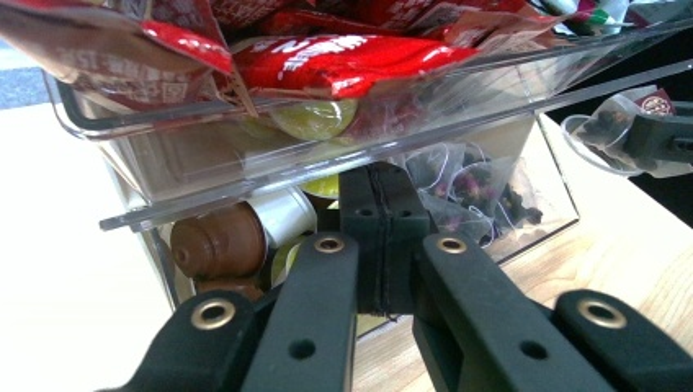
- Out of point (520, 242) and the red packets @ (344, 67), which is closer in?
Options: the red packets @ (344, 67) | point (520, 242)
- the red packets @ (344, 67)
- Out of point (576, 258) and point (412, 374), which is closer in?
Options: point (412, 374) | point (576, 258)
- point (412, 374)
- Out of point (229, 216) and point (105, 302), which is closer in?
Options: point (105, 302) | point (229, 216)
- point (229, 216)
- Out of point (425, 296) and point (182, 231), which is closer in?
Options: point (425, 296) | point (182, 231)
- point (425, 296)
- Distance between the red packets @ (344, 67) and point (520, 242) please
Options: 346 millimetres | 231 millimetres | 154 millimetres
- 231 millimetres
